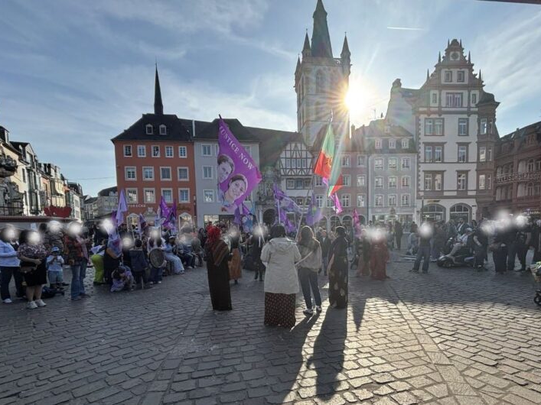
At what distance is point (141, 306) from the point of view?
669 cm

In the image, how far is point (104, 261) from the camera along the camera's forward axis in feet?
29.2

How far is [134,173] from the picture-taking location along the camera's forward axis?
3708 cm

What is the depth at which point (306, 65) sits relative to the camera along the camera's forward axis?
4635cm

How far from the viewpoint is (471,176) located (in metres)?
33.1

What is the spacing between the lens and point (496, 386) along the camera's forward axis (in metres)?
3.01

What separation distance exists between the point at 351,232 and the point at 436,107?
27.3 meters

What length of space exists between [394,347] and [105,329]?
5.12m

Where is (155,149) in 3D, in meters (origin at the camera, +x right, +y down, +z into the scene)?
(-15.12, -7.08, 37.54)

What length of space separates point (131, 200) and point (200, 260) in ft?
92.5

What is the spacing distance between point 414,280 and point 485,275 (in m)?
2.76

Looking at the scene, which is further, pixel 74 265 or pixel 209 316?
pixel 74 265

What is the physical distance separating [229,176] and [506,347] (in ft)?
22.8

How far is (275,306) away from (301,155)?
108 ft

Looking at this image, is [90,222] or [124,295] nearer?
[124,295]

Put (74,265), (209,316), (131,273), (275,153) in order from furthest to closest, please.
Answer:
(275,153) → (131,273) → (74,265) → (209,316)

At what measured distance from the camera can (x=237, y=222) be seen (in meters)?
12.9

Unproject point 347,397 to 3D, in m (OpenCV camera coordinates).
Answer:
(0.86, 2.16, 2.99)

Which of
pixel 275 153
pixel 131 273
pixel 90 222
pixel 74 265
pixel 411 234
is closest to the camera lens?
pixel 74 265

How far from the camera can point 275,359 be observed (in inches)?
153

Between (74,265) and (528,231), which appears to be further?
(528,231)

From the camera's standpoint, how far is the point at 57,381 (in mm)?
3625

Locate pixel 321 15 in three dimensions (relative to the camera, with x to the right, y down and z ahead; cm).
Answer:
(935, -3428, 4984)
